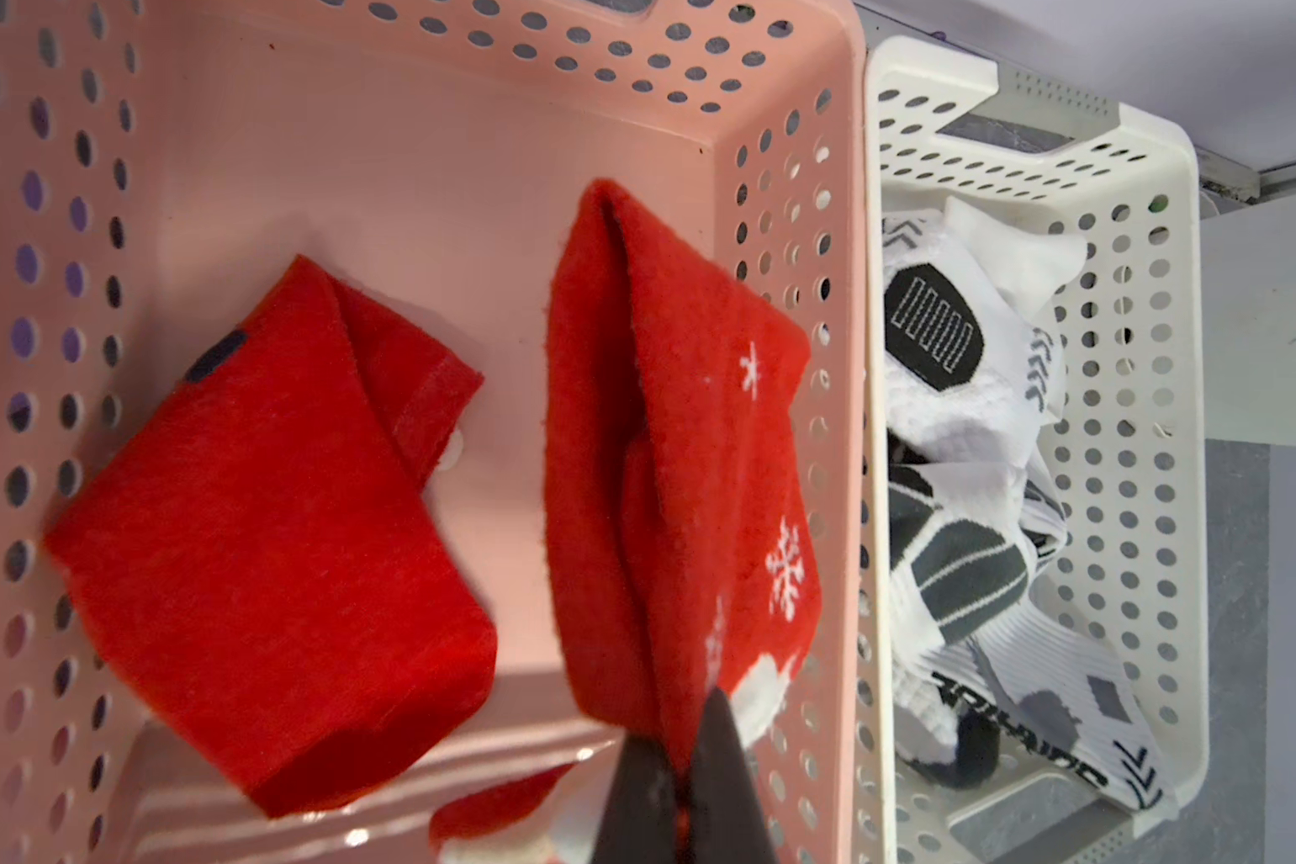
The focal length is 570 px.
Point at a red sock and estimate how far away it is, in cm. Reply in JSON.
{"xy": [272, 598], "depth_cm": 15.9}
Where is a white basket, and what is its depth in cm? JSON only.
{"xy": [1113, 185], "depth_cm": 28.8}
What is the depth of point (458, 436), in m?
0.20
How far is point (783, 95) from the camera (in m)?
0.21
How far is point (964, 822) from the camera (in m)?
0.26
